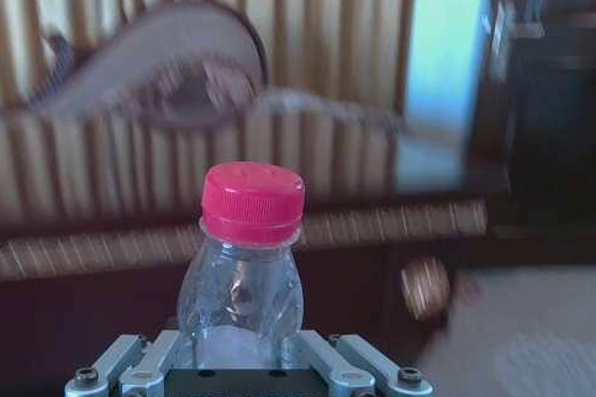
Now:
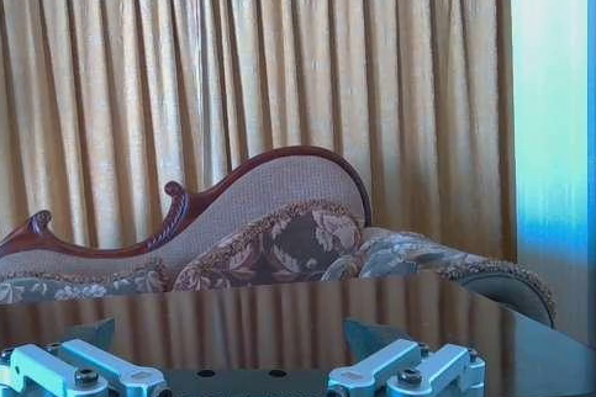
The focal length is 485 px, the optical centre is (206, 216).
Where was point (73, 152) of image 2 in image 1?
out of view
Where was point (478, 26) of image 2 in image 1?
out of view
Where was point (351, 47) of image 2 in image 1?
out of view
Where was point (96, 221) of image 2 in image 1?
out of view
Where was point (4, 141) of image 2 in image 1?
out of view
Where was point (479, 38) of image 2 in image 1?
out of view
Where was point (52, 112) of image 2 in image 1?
out of view
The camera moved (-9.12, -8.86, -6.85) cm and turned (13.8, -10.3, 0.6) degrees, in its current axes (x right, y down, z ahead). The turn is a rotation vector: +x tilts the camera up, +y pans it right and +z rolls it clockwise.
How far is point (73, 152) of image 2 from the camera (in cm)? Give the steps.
In image 1: out of view, so can't triangulate
Depth by eye ~ 252.0 cm
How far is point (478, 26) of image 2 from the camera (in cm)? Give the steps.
In image 1: out of view, so can't triangulate
Depth by eye ~ 250.5 cm
